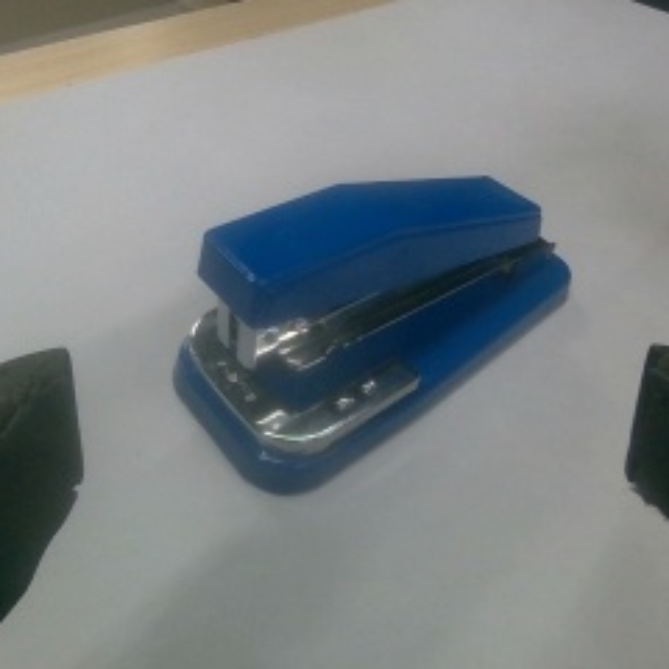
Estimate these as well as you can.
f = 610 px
How far from the blue top cover at (360, 238) is the blue stapler at (377, 280) in centimetres? Just the number.
1.3
